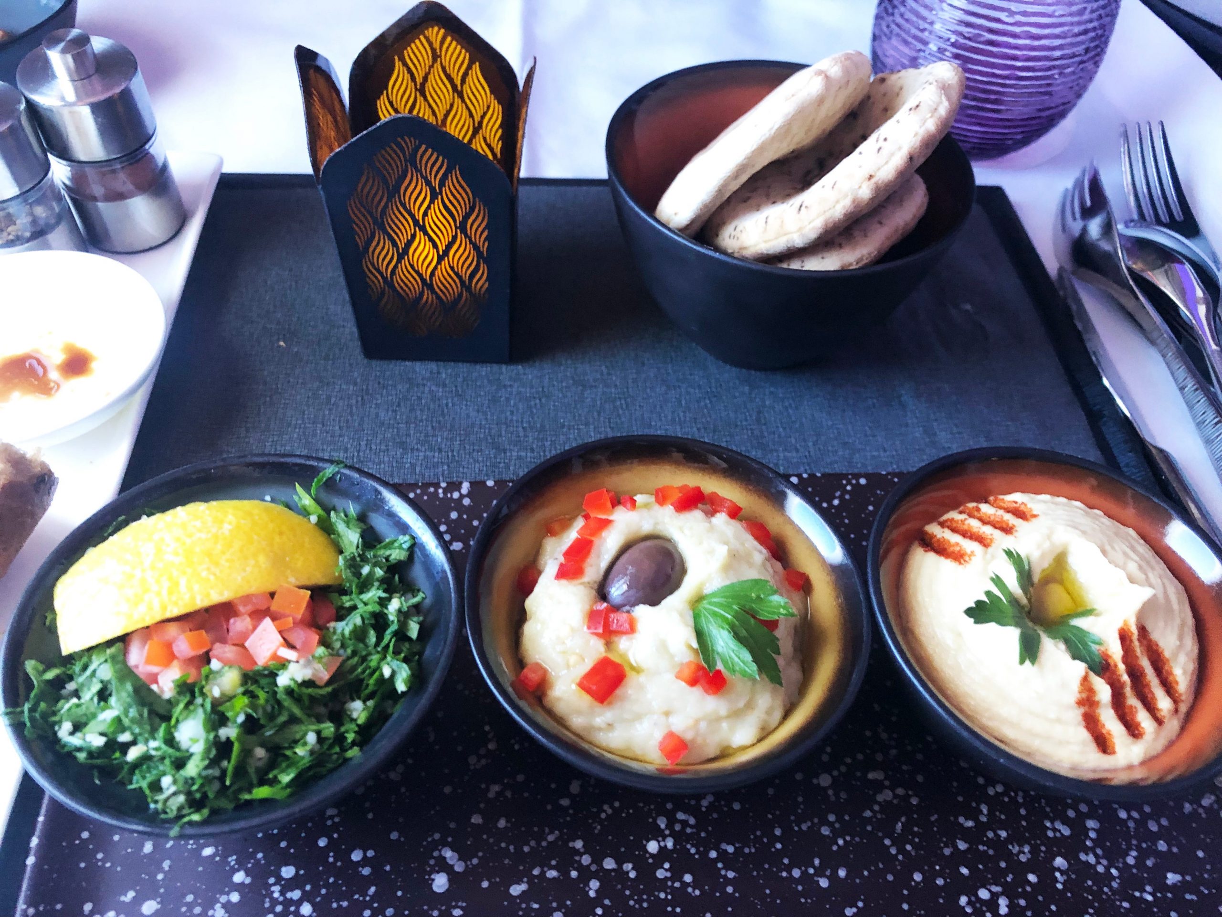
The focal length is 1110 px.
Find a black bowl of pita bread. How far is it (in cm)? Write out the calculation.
Location: (786, 198)
Edge pixels: (625, 231), (965, 162)
Apparent size = √((965 − 625)² + (231 − 162)²) = 347 px
Actual size ≈ 10.9 cm
Distance = focal length × actual size ÷ apparent size = 1110 × 10.9 ÷ 347 = 34.9 cm
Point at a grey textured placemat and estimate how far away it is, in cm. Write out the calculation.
Location: (581, 359)
Edge pixels: (170, 345), (1065, 382)
Apparent size = √((1065 − 170)² + (382 − 345)²) = 896 px
Actual size ≈ 32.4 cm
Distance = focal length × actual size ÷ apparent size = 1110 × 32.4 ÷ 896 = 40.1 cm
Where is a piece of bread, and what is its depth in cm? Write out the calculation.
Location: (841, 166)
Edge pixels: (721, 250), (961, 79)
Apparent size = √((961 − 721)² + (250 − 79)²) = 295 px
Actual size ≈ 8.7 cm
Distance = focal length × actual size ÷ apparent size = 1110 × 8.7 ÷ 295 = 32.7 cm
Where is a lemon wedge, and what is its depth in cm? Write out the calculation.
Location: (187, 566)
Edge pixels: (55, 603), (321, 532)
Apparent size = √((321 − 55)² + (603 − 532)²) = 275 px
Actual size ≈ 7.1 cm
Distance = focal length × actual size ÷ apparent size = 1110 × 7.1 ÷ 275 = 28.7 cm
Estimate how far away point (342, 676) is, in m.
0.291
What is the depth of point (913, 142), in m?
0.311
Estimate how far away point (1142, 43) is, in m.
0.528
